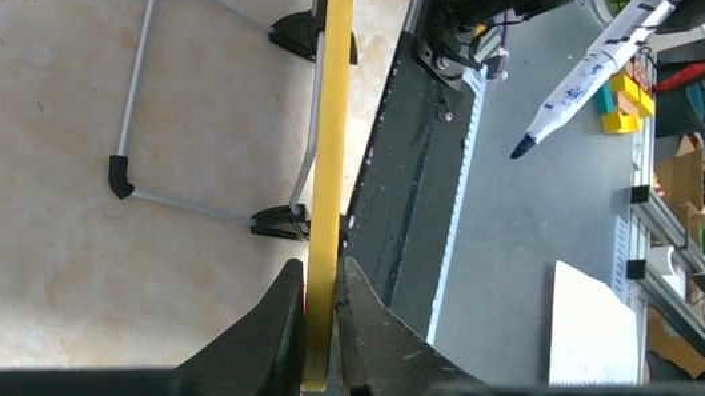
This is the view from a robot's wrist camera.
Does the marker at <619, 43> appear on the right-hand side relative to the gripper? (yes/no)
Yes
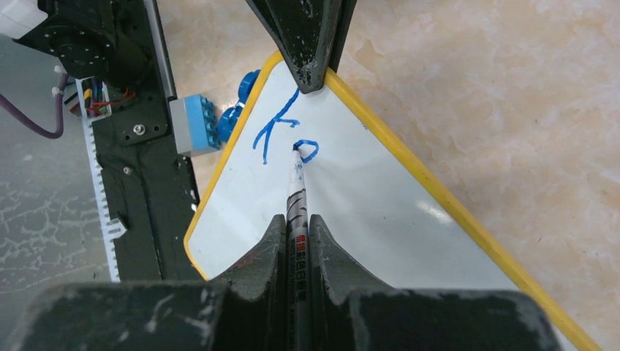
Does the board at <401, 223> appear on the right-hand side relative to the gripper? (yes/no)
Yes
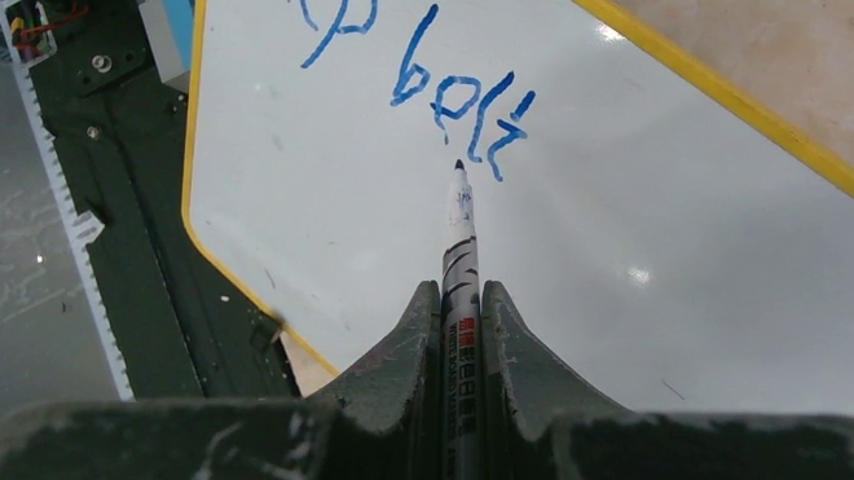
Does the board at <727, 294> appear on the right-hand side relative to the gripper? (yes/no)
Yes
